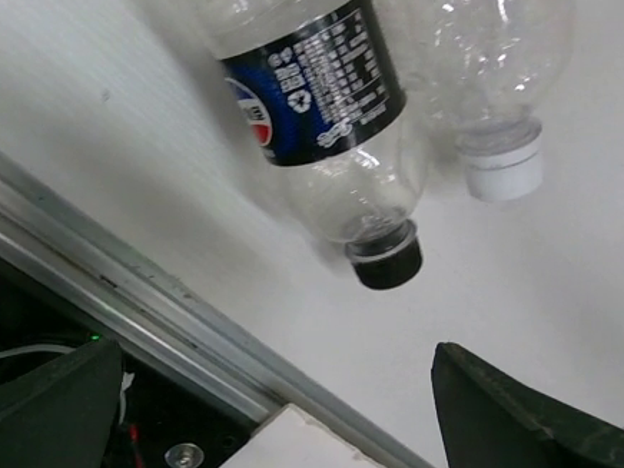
Operator: tcp to the bottle at (284, 12) along the approach axis, how far
Answer in cm.
Robot: 8.7
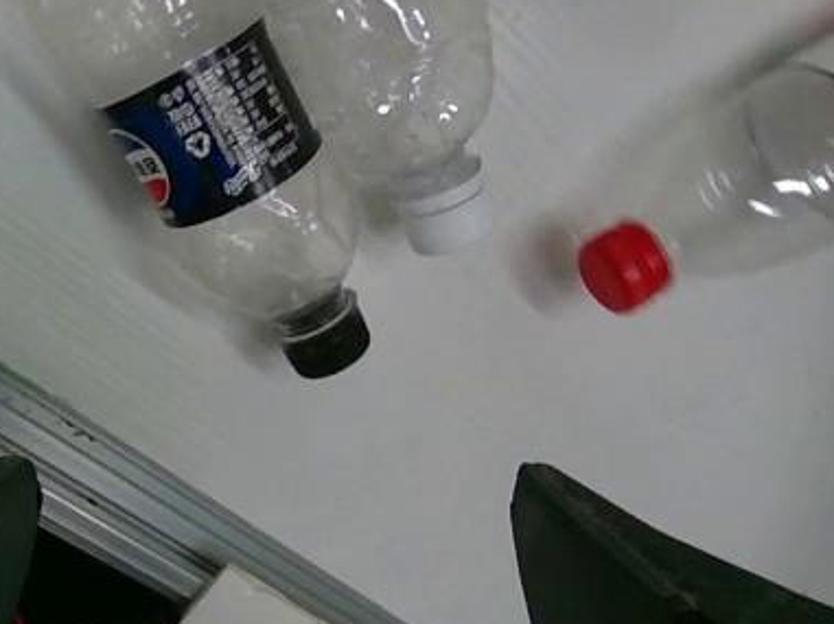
Operator: tcp to the bottle at (139, 1) along the approach axis, how far
Answer in cm.
Robot: 13.7
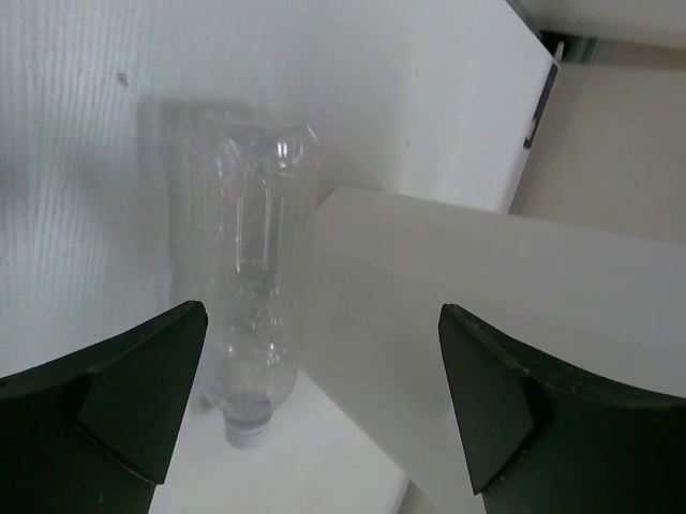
Operator: tcp to the bottle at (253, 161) along the approach axis, how far
Answer in cm.
Robot: 11.8
